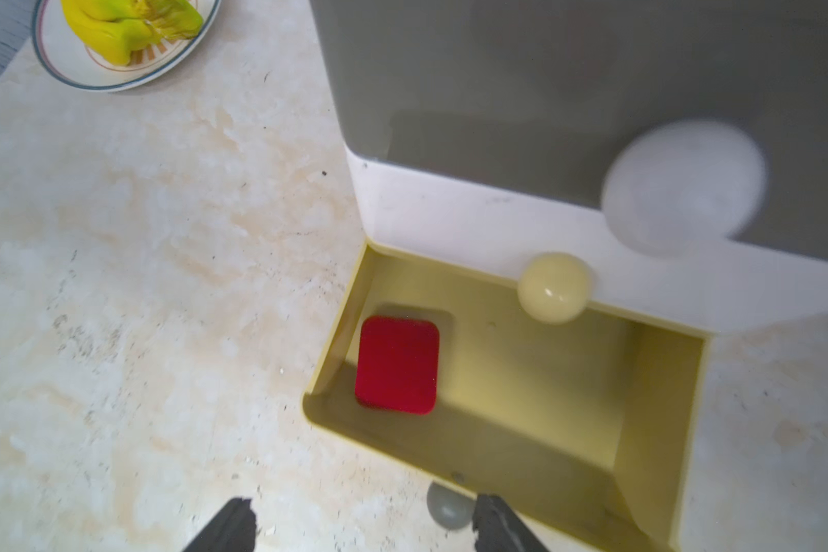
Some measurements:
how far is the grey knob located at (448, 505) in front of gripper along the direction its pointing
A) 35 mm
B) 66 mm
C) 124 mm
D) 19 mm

B) 66 mm

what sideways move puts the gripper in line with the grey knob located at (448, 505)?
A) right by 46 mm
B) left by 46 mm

A) right by 46 mm

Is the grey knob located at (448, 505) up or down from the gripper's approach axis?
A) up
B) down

B) down

